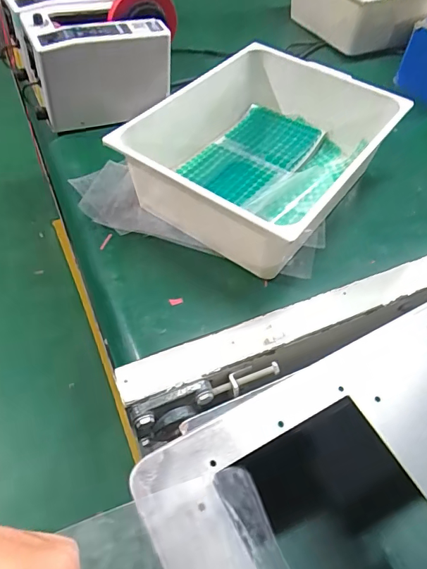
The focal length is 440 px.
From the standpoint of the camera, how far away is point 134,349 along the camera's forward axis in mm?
511

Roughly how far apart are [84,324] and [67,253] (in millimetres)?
353

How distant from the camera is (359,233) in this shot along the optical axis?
0.637 meters

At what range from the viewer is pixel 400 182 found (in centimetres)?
72.6

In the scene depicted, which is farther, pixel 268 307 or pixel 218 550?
pixel 268 307

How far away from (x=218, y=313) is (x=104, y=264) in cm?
17.0

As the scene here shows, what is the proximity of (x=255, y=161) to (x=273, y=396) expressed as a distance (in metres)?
0.448

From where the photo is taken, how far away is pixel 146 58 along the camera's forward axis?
78.2cm

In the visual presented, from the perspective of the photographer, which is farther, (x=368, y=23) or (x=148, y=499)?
(x=368, y=23)

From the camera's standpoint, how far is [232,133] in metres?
0.747

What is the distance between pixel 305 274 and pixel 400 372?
0.243 meters

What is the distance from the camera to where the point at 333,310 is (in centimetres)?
55.0

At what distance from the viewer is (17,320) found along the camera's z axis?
1.444 m

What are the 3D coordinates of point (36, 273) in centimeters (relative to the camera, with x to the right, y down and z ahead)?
(-62.2, -3.8, 153.5)

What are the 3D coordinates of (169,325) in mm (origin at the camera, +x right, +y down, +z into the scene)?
(-53, 50, 527)

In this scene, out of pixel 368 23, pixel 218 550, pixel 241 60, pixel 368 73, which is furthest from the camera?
pixel 368 73

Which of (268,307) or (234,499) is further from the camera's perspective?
(268,307)

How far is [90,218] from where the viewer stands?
613 millimetres

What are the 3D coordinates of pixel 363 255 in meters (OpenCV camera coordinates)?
(0.210, -0.040, 0.610)

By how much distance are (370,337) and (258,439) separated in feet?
0.455

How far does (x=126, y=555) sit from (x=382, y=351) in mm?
252

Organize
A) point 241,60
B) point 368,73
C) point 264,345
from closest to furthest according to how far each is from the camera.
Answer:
point 264,345
point 241,60
point 368,73

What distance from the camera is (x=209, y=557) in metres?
0.273
